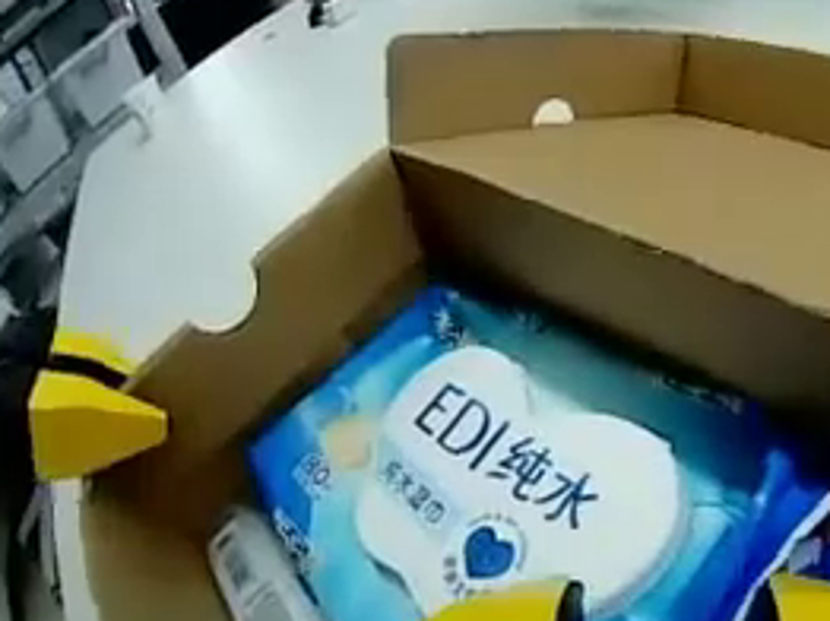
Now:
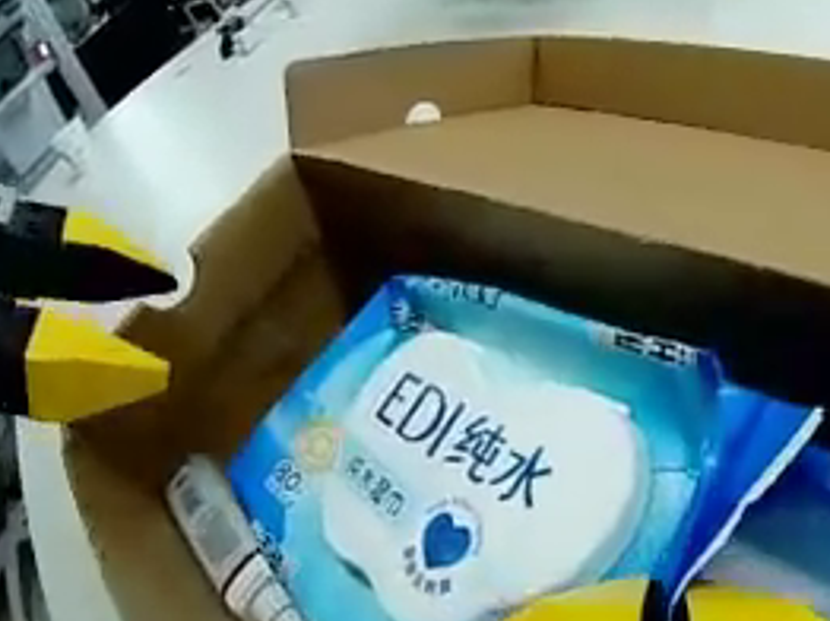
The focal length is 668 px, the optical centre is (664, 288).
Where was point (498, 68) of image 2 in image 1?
[639, 66]
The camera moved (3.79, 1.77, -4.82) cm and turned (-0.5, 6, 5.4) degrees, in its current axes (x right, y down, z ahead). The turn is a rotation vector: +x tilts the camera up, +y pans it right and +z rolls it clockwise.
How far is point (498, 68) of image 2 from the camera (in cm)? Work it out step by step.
Same point in image 1: (639, 66)
Lens distortion: too large to triangulate
Estimated depth ≈ 33.5 cm
